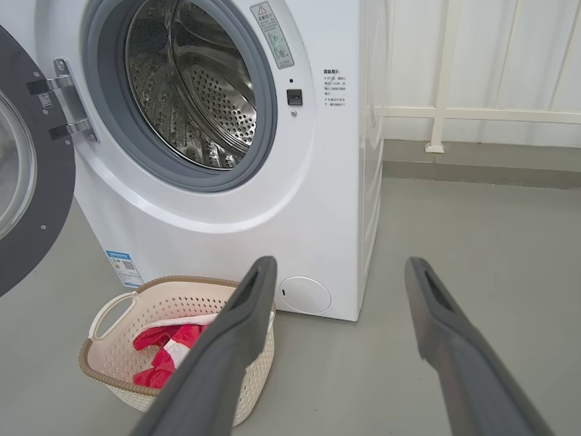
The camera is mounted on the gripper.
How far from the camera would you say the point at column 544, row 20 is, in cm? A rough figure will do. 106 cm
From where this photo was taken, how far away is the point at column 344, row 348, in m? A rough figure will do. 0.66 m
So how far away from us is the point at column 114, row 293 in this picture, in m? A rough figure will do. 0.90 m
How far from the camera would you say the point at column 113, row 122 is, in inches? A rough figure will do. 25 in
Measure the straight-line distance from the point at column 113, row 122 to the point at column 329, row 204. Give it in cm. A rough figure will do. 42 cm
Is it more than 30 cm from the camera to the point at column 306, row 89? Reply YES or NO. YES
